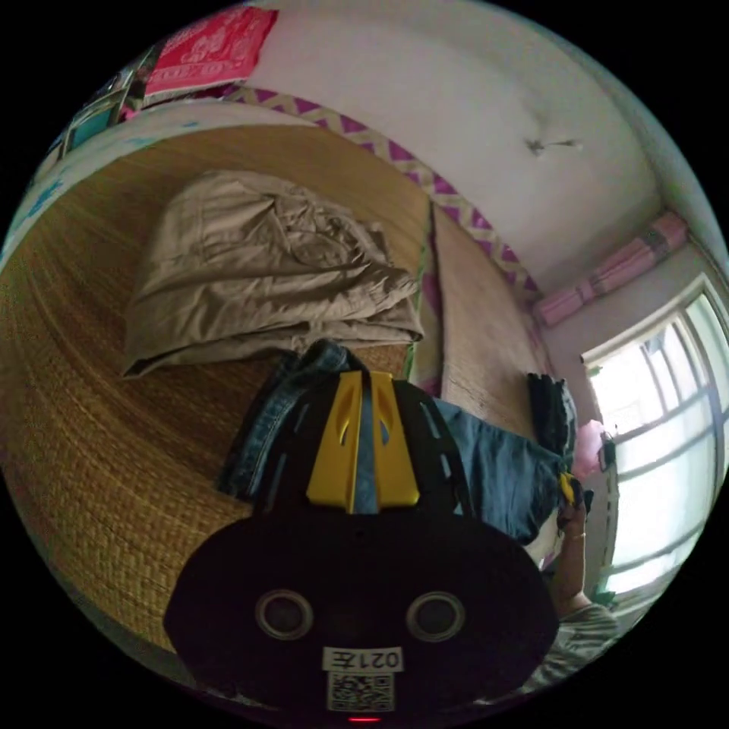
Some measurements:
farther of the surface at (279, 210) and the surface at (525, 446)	The surface at (525, 446)
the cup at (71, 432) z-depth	Not in frame
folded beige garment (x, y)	(258, 280)
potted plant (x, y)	Not visible
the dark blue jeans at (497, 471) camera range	0.405 m
